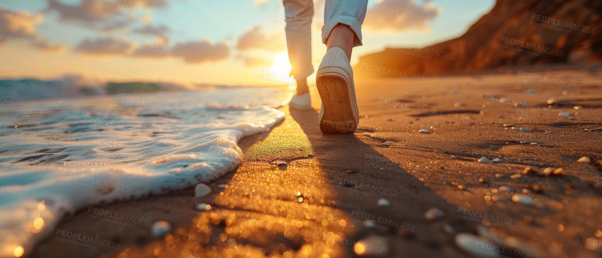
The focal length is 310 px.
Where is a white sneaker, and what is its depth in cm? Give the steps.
Position in the image: (336, 94)
Endpoints: (333, 47), (340, 133)
Size in pixels = sqrt((340 - 333)^2 + (133 - 47)^2) = 86 px
True size: about 22.5 cm
Distance = focal length * true size / size in pixels = 310 * 22.5 / 86 = 81.1 cm
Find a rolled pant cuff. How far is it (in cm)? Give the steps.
Position in the image: (344, 21)
Endpoints: (322, 26), (361, 30)
Size in pixels = sqrt((361 - 322)^2 + (30 - 26)^2) = 39 px
True size: about 11.1 cm
Distance = focal length * true size / size in pixels = 310 * 11.1 / 39 = 88.2 cm
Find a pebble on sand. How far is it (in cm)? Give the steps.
Position in the image: (372, 246)
Endpoints: (353, 248), (388, 245)
Size in pixels = sqrt((388 - 353)^2 + (248 - 245)^2) = 35 px
True size: about 4.6 cm
Distance = focal length * true size / size in pixels = 310 * 4.6 / 35 = 40.7 cm
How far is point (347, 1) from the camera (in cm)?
89.0
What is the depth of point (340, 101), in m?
0.82
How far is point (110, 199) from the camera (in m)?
0.53
